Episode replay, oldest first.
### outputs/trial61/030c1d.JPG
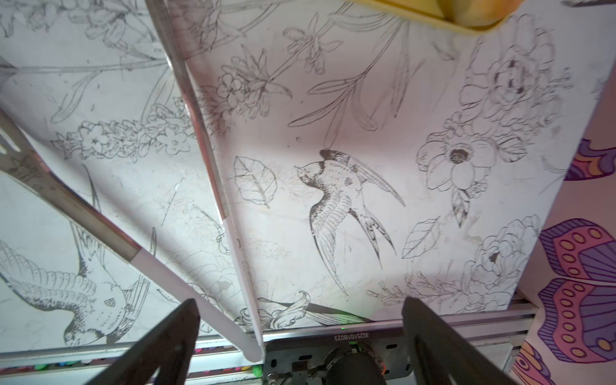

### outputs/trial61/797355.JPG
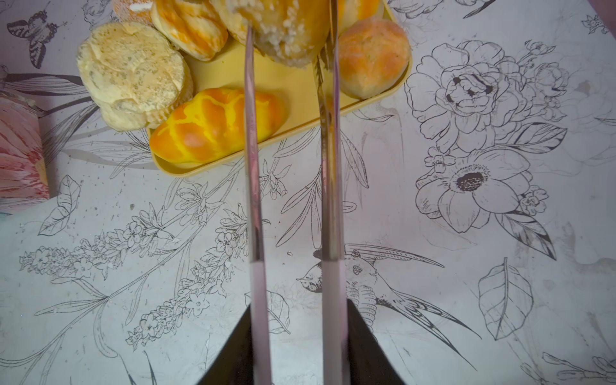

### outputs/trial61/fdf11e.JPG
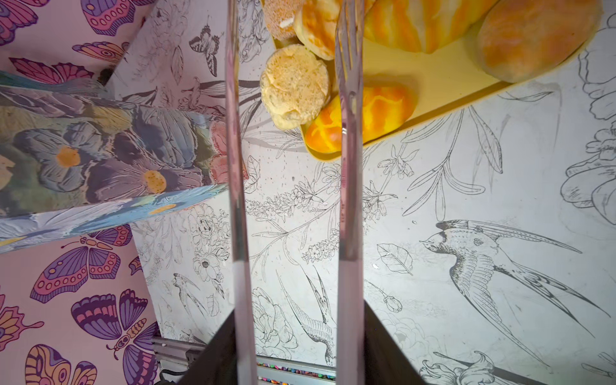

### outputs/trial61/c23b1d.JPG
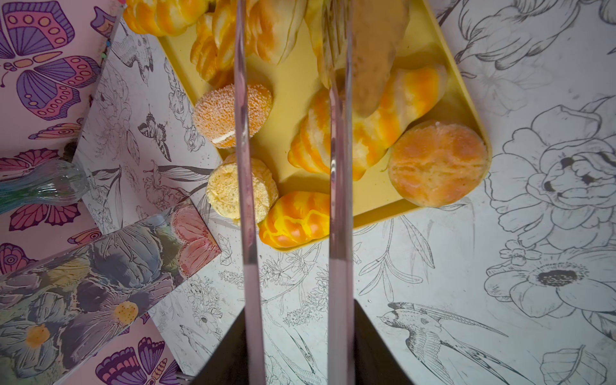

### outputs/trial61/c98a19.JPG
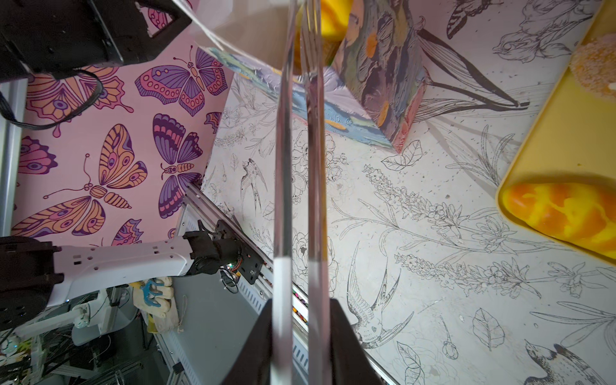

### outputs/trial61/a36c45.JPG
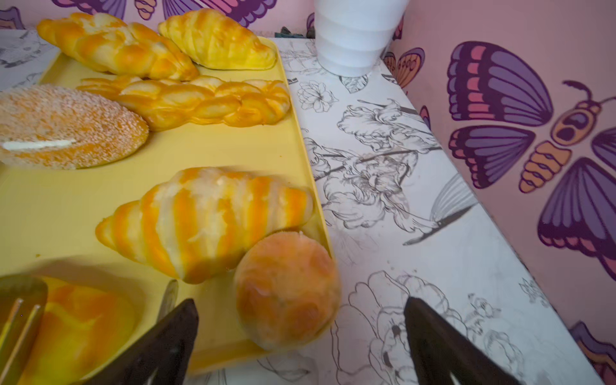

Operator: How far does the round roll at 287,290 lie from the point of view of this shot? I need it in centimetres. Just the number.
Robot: 12.6
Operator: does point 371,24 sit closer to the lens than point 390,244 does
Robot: no
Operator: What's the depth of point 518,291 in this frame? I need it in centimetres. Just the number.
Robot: 18.2
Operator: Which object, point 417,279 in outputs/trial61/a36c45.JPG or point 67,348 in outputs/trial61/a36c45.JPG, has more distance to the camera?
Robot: point 417,279 in outputs/trial61/a36c45.JPG
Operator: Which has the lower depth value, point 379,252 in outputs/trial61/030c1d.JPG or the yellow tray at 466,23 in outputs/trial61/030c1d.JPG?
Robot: yellow tray at 466,23 in outputs/trial61/030c1d.JPG
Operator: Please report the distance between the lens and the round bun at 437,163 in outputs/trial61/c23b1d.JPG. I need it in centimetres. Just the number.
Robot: 16.1
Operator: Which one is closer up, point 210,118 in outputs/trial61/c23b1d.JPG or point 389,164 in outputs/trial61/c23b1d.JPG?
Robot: point 389,164 in outputs/trial61/c23b1d.JPG
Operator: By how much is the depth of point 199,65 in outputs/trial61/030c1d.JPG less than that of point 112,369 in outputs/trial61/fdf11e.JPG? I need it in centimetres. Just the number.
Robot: 45.7
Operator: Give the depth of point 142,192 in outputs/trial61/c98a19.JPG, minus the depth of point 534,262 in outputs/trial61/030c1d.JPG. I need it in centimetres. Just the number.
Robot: 33.0
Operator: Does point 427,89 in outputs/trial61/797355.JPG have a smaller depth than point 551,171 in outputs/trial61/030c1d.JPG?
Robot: yes
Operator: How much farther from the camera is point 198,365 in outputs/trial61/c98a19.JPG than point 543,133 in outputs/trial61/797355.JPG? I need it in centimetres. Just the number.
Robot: 48.1
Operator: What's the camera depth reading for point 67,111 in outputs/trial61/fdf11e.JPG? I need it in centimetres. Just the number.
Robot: 21.2
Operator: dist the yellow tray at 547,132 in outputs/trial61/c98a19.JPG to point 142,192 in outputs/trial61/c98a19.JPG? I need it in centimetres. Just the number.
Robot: 89.5
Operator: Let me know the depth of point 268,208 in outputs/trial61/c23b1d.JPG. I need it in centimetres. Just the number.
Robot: 26.1
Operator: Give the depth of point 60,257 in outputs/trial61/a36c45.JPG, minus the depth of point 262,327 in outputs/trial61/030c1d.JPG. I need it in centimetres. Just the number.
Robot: -8.0
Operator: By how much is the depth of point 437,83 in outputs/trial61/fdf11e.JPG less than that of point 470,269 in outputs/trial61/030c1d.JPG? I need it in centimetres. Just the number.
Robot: 5.5
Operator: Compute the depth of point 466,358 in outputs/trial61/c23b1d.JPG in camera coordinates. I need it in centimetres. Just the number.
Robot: 23.9
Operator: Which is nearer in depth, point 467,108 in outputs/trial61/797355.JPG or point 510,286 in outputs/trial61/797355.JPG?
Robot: point 510,286 in outputs/trial61/797355.JPG
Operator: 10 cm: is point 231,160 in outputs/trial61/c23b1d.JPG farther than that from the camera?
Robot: yes
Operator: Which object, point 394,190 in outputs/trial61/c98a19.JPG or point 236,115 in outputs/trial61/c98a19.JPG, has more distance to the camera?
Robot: point 236,115 in outputs/trial61/c98a19.JPG
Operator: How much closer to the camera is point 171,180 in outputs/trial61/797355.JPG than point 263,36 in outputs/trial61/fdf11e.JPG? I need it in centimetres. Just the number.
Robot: 9.9
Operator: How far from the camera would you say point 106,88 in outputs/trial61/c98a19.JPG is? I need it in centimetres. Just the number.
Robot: 51.3
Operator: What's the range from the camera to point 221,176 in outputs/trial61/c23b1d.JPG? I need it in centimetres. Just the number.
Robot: 24.9
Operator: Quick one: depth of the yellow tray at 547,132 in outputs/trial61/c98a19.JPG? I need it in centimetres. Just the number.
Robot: 26.8
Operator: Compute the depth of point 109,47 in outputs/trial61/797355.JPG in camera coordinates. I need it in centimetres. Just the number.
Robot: 18.3
